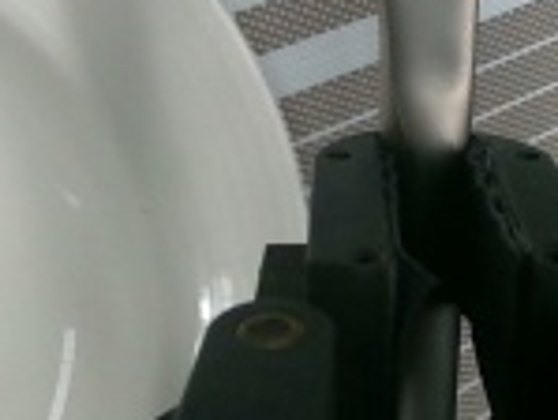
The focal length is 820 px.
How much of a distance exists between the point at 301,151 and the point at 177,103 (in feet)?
0.166

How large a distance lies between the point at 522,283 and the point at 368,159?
0.083 feet

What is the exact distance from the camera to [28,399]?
188mm

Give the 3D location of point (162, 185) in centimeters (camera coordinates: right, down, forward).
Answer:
(-2.2, -0.5, 16.0)

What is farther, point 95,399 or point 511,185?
point 95,399

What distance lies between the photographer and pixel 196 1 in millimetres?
147

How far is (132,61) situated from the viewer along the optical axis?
0.151 metres

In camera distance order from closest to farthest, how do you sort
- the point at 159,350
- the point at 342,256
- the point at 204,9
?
1. the point at 342,256
2. the point at 204,9
3. the point at 159,350

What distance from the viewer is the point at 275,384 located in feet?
0.211

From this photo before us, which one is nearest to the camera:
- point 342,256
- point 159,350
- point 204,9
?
point 342,256

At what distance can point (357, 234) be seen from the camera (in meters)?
0.080

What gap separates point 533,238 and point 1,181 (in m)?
0.126

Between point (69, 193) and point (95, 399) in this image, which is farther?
point (95, 399)

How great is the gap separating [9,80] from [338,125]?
0.257 ft

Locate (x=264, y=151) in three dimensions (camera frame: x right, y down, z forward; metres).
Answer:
(-0.003, -0.011, 0.159)

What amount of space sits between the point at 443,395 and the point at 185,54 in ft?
0.269

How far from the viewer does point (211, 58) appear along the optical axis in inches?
5.96

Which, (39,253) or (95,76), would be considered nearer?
(95,76)

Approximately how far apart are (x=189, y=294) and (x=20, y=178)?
4.2 cm

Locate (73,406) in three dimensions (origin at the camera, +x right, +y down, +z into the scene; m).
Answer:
(-0.045, 0.044, 0.191)

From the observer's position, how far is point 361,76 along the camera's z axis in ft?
0.650

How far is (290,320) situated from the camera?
0.237 ft

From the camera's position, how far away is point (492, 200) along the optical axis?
3.34 inches
